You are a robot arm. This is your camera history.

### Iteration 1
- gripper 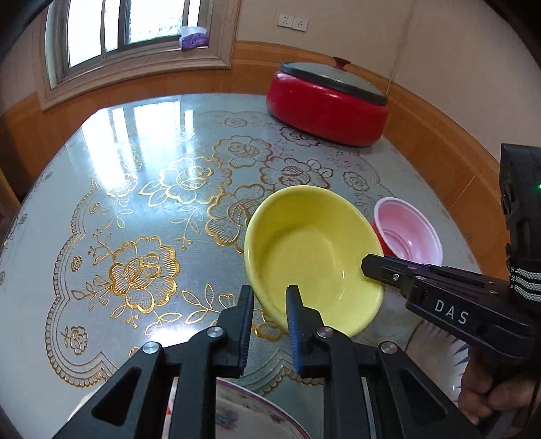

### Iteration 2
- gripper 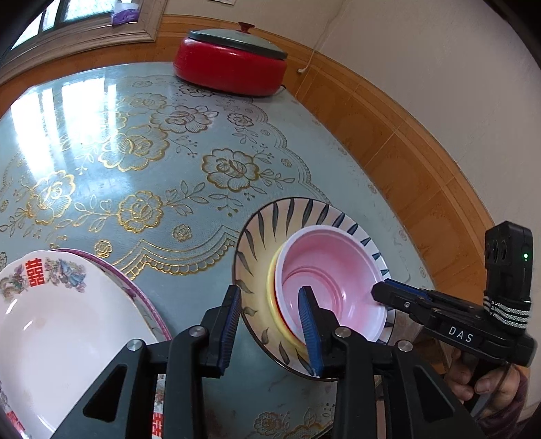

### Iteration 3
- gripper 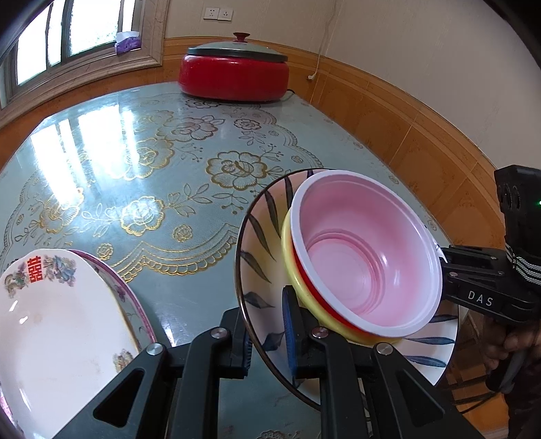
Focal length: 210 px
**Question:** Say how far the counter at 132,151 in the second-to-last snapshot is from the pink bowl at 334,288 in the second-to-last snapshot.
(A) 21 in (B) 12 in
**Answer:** (B)

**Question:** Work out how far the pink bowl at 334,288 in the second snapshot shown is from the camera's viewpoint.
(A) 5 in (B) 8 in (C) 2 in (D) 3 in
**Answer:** (B)

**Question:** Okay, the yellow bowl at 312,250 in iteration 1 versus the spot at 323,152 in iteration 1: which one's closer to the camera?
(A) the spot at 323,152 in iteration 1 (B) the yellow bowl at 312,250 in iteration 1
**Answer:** (B)

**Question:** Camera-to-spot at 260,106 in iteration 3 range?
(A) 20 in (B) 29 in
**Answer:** (A)

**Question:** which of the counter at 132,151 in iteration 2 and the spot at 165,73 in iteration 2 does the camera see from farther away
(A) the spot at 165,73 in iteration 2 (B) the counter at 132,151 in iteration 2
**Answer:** (A)

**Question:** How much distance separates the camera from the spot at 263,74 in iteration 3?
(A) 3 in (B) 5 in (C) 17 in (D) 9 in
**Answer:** (C)

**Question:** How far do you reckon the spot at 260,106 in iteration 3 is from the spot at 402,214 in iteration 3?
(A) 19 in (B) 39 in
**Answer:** (A)

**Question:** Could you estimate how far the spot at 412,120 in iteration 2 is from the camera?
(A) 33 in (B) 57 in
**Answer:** (A)

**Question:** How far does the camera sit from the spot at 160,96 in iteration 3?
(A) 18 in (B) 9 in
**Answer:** (A)

